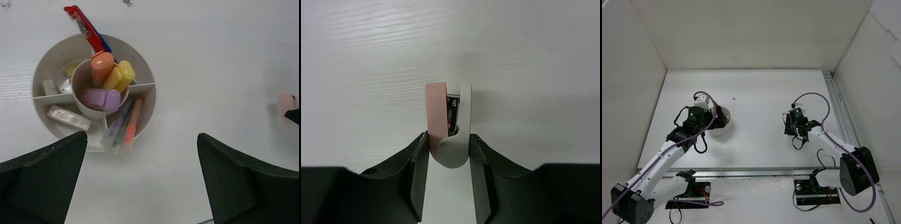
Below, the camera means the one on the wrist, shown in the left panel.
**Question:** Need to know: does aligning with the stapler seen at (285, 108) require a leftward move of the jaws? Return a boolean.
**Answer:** False

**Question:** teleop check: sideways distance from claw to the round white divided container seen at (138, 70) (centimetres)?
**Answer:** 0.7 centimeters left, approximately.

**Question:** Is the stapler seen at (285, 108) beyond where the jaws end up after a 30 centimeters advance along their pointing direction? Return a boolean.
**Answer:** False

